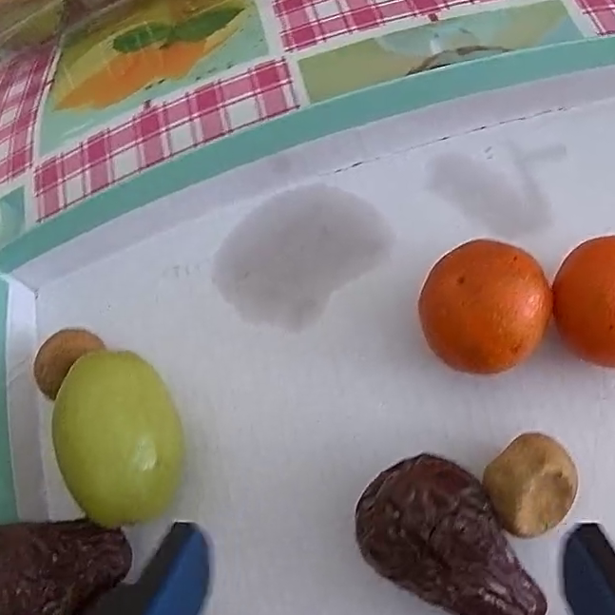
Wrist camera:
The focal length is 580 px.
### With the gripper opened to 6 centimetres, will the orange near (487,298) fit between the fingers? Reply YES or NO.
YES

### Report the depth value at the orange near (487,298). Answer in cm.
13.9

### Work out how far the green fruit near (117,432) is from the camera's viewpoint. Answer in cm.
14.1

